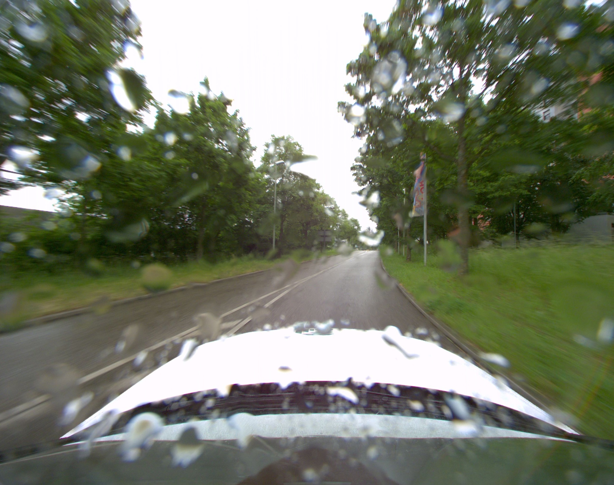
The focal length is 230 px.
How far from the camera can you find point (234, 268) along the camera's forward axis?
13.1 metres

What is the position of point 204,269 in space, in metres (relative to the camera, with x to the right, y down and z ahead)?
(-5.47, 1.45, 11.71)

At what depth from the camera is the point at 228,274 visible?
11.1 metres

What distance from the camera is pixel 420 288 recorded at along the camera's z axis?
6.44 metres

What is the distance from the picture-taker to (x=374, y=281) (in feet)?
30.4

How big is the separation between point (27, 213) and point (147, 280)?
96.8 feet

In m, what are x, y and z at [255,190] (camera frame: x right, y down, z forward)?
(-3.81, -3.39, 15.52)

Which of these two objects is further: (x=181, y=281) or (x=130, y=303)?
(x=181, y=281)

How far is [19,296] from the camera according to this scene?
5.68m

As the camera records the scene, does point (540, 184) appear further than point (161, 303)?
Yes

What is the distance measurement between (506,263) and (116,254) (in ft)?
70.0

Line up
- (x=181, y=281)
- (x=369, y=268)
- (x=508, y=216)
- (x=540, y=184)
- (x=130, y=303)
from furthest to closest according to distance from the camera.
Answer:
(x=508, y=216), (x=540, y=184), (x=369, y=268), (x=181, y=281), (x=130, y=303)

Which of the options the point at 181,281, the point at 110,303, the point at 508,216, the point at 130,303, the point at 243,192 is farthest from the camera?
the point at 508,216

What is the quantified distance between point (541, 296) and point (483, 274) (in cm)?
188

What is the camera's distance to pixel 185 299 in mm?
6298

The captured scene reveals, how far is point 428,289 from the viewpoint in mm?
6392

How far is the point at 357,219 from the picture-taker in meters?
75.9

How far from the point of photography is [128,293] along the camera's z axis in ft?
21.7

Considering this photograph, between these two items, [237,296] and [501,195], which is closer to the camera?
[237,296]

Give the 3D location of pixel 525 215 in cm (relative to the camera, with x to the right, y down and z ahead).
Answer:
(2619, -308, 2802)

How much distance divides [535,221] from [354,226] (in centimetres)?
4657

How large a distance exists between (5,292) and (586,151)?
575 inches

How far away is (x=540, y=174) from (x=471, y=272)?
21.4m
